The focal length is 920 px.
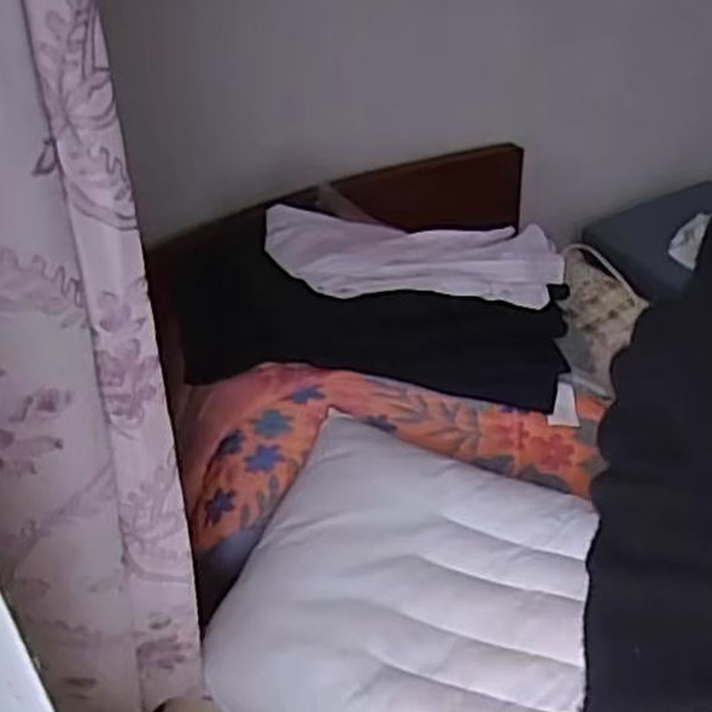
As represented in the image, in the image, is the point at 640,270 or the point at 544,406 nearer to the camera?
the point at 544,406

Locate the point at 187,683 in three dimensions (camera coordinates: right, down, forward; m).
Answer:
(-0.157, 0.309, 0.876)

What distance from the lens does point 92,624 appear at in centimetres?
70.1

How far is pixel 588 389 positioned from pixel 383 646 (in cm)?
54.8

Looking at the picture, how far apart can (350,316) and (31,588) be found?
2.223 feet

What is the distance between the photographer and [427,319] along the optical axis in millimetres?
1267

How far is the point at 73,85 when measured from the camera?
46.1cm

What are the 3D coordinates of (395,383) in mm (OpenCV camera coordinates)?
(53, 36, 1207)

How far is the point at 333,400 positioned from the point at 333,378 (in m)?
0.029

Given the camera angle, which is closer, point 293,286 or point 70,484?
point 70,484

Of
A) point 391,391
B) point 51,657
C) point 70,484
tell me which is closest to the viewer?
point 70,484

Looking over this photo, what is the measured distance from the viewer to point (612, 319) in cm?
177.3

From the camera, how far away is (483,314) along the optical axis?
4.164 feet

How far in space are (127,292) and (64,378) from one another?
61 mm

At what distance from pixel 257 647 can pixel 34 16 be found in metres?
0.686

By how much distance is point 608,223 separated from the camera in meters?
1.943

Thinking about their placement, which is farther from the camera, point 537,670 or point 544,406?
point 544,406

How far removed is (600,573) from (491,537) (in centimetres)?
72.4

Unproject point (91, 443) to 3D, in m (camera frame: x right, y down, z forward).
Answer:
(-0.163, 0.055, 0.584)

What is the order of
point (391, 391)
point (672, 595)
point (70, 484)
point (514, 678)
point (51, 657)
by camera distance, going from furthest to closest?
1. point (391, 391)
2. point (514, 678)
3. point (51, 657)
4. point (70, 484)
5. point (672, 595)

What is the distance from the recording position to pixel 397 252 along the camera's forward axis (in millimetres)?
1266

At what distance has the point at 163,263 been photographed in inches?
50.18

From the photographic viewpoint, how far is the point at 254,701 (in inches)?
36.22
